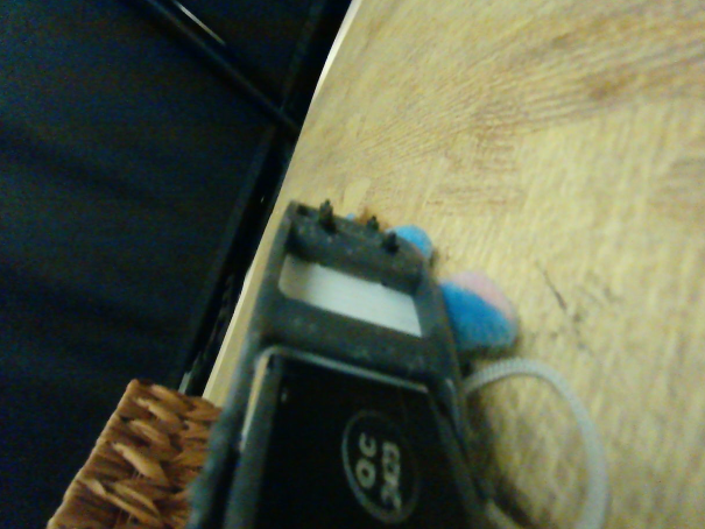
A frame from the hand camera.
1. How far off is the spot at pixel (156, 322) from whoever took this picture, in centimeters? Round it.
That's 52 cm.
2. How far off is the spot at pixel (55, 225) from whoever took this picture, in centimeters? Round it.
That's 45 cm.
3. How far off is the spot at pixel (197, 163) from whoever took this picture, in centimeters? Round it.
That's 52 cm.
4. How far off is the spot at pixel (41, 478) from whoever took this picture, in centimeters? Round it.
That's 47 cm.
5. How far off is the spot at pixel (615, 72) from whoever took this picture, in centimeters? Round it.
That's 7 cm.
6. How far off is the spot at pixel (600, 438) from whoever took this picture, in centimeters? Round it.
That's 6 cm.
